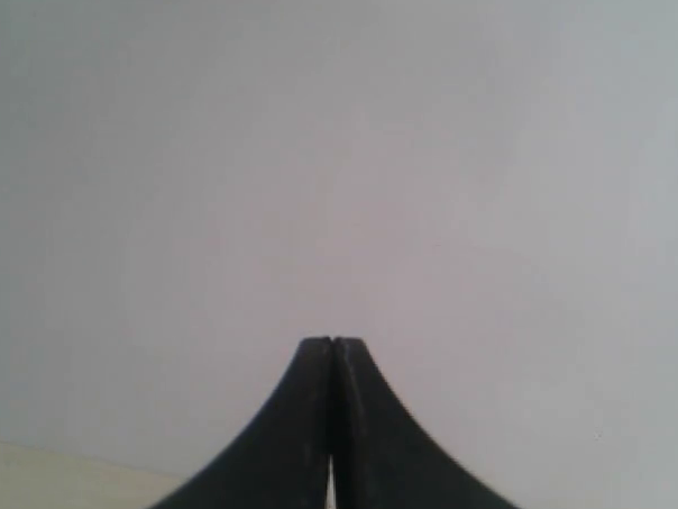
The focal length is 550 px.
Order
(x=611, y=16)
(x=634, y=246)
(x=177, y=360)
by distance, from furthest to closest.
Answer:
(x=177, y=360)
(x=634, y=246)
(x=611, y=16)

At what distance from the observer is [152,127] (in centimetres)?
59.1

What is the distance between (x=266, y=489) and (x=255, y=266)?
566 mm

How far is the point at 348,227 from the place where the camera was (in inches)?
24.12

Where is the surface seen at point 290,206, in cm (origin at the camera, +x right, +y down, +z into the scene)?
(-5.4, -5.4, 60.8)

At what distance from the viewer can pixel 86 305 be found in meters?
0.64

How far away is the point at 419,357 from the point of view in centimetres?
64.8

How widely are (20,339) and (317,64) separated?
0.47 metres

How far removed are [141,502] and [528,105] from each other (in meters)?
0.61

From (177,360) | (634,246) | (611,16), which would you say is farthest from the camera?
(177,360)

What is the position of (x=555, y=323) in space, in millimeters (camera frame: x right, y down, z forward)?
(243, 77, 634)

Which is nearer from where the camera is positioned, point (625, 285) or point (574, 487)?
point (625, 285)

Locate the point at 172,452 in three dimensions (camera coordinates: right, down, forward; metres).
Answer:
(-0.202, 0.239, 0.684)

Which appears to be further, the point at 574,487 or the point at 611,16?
the point at 574,487

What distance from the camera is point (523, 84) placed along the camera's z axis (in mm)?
574

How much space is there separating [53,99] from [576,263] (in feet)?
1.95

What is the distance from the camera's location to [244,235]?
617mm

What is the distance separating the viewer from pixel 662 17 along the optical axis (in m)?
0.56

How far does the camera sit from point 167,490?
2.197ft

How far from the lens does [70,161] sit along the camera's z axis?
60.1 cm

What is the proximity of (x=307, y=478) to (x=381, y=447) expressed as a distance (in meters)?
0.01

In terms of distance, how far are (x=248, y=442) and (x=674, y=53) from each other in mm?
642

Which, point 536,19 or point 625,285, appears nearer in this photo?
point 536,19
